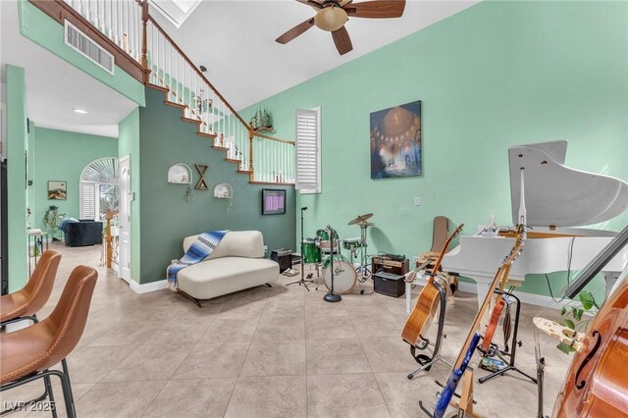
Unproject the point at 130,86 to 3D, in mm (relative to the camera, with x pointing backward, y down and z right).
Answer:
(-3145, -1549, -2320)

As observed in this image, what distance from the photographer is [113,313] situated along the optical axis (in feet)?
9.21

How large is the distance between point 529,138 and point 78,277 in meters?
4.29

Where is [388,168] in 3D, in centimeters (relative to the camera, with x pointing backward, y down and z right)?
(-412, -68, 123)

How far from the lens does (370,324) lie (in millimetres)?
2543

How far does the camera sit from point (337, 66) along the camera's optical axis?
478cm

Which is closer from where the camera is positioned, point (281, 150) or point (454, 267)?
point (454, 267)

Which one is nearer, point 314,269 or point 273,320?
point 273,320

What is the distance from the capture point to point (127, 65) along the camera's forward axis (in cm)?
310

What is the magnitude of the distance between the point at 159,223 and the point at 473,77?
485 centimetres

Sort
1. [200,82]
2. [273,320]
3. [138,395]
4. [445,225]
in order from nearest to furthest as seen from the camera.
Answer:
[138,395], [273,320], [445,225], [200,82]

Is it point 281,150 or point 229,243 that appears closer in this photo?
point 229,243

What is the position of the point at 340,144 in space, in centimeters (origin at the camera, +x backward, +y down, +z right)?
(-476, -123, 52)

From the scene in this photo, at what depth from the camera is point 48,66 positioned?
2.40m

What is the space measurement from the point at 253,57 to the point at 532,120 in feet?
15.6

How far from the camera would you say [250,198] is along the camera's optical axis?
4.72 m

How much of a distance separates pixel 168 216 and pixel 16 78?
201 cm

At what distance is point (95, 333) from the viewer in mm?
2369

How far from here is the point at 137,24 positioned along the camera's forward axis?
371cm

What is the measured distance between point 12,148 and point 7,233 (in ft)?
2.57

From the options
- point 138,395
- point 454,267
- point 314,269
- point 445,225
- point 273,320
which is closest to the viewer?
point 138,395

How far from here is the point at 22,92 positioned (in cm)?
236

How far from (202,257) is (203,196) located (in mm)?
1065
